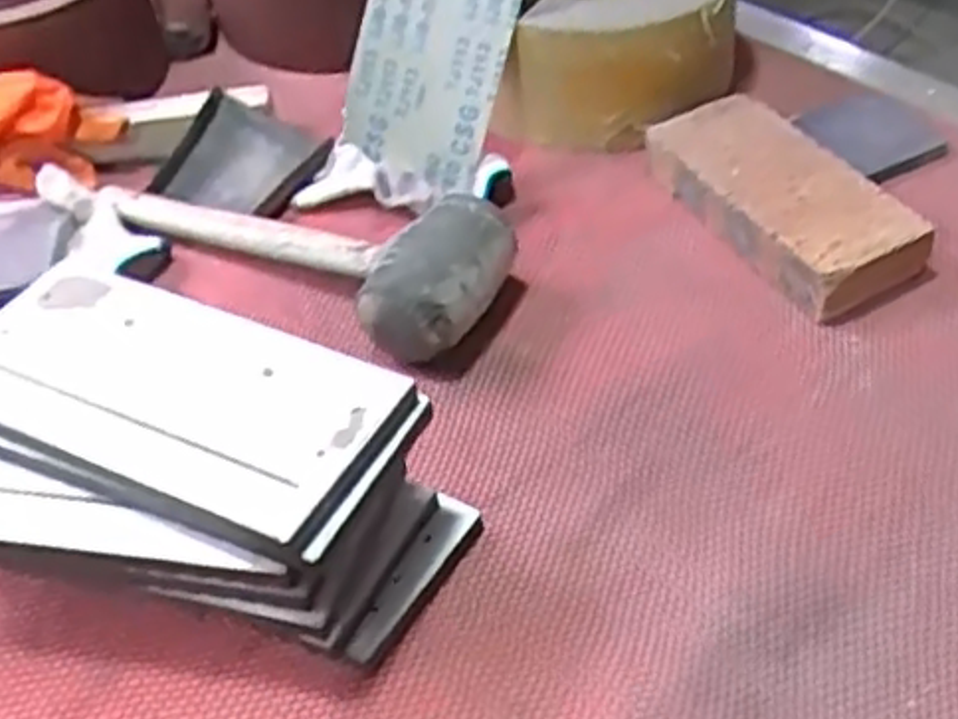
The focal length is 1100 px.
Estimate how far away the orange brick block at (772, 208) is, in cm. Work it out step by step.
Edge pixels: (683, 114), (892, 289)
Real size ~ 21.2 cm
Size in pixels = sqrt((892 - 683)**2 + (289 - 114)**2) = 273 px
Distance = focal length * real size / size in pixels = 1100 * 21.2 / 273 = 85.4 cm
